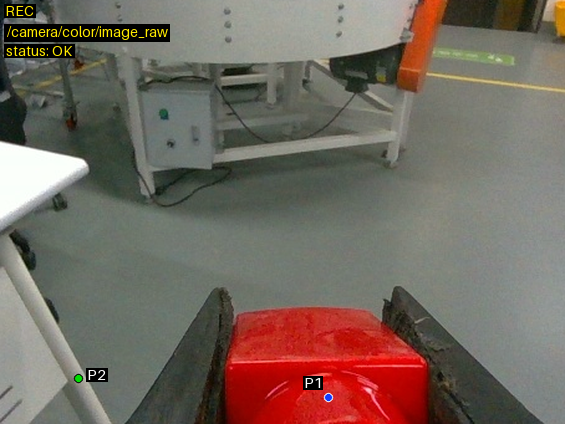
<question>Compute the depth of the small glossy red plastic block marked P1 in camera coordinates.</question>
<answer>71 millimeters</answer>
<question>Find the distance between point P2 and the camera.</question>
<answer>896 millimeters</answer>
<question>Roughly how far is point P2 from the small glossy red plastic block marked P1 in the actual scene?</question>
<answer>947 millimeters</answer>
